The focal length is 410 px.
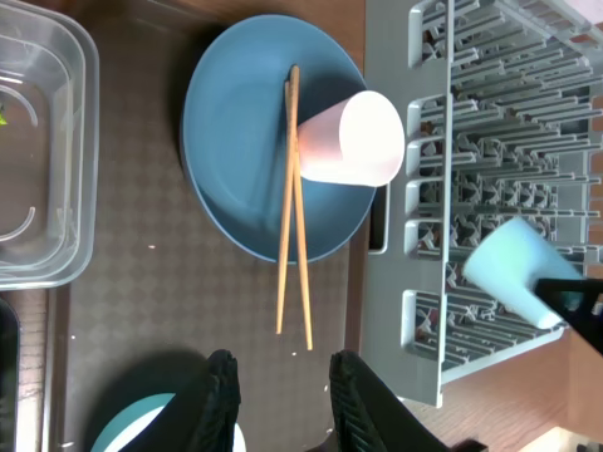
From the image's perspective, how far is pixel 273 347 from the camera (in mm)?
387

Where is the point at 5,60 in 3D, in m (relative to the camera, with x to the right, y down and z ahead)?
(-0.173, -0.097, 0.228)

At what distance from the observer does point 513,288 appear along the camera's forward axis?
373mm

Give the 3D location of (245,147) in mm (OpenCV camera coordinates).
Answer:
(-50, -69, 358)

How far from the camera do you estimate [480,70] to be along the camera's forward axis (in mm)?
529

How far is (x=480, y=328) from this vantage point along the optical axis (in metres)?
0.594

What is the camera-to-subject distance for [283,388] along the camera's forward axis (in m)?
0.396

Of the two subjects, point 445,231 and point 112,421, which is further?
point 445,231

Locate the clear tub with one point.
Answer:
(64,150)

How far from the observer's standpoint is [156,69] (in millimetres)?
310

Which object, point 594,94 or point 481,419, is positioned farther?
point 594,94

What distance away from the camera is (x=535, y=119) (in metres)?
0.667

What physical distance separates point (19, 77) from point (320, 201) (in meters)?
0.259

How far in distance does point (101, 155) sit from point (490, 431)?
69.5 centimetres

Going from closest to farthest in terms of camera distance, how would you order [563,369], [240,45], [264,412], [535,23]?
[240,45]
[264,412]
[535,23]
[563,369]

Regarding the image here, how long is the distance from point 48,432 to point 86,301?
0.299ft

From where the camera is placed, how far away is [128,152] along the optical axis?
29.9 cm

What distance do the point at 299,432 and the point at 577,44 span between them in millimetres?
644
